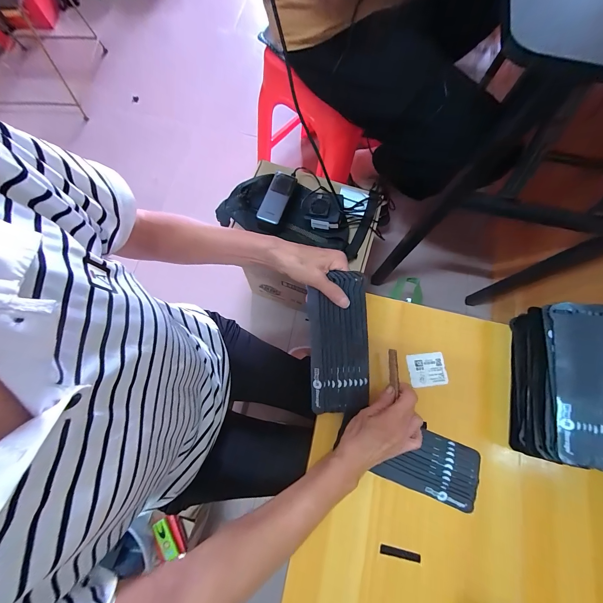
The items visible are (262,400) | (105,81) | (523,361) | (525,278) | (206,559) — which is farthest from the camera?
(105,81)

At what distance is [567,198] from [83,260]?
0.875 metres

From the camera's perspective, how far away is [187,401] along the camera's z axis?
0.334m

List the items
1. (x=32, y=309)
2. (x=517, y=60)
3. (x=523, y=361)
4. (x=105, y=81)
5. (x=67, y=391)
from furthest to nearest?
1. (x=105, y=81)
2. (x=523, y=361)
3. (x=517, y=60)
4. (x=67, y=391)
5. (x=32, y=309)

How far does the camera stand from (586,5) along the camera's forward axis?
620 mm

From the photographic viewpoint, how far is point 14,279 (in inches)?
5.94

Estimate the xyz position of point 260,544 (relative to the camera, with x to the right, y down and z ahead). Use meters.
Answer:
(-0.042, 0.246, 0.275)

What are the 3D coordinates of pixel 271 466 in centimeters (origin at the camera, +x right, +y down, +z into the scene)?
(-4.9, 27.0, 44.5)

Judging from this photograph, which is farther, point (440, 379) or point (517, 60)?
point (440, 379)

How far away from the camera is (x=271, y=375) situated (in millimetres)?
539

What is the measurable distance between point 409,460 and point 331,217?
18.35 inches

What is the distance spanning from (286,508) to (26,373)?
0.274 metres

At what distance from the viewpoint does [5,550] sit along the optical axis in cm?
15.0

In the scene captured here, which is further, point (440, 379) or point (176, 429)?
point (440, 379)

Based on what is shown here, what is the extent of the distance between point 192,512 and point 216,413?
16.01 inches

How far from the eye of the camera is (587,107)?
0.377m

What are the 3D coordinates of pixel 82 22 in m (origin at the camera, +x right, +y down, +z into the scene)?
(-1.000, -1.276, 1.244)

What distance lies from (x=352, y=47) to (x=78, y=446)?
2.300 feet

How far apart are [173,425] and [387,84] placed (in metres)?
0.641

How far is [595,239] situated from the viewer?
1.889 ft

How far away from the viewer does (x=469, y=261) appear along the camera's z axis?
1.049 meters

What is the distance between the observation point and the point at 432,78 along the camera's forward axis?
490 millimetres
